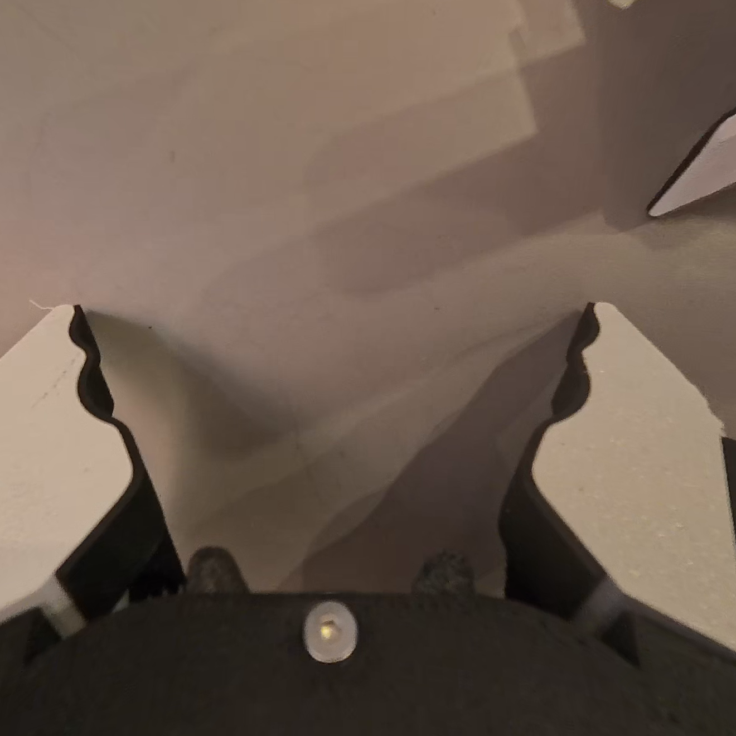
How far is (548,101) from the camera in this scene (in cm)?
13.3

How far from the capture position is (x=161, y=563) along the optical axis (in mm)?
129

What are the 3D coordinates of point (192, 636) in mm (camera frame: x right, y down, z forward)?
(-19, 28, 51)

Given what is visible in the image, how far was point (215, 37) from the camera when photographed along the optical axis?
12.4 cm

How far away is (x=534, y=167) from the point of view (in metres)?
0.133

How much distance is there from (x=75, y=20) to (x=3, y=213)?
0.064 meters

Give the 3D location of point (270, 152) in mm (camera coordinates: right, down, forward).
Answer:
(-30, -66, 127)

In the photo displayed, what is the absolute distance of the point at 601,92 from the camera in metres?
0.134

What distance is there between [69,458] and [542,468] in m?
0.076

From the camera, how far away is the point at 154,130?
124 millimetres

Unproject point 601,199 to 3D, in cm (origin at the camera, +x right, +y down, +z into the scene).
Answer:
(6.9, -5.1, 13.5)

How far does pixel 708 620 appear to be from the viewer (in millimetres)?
61

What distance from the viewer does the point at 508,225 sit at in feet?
0.437

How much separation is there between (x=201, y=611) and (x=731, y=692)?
0.189 feet

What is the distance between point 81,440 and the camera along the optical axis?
0.074m
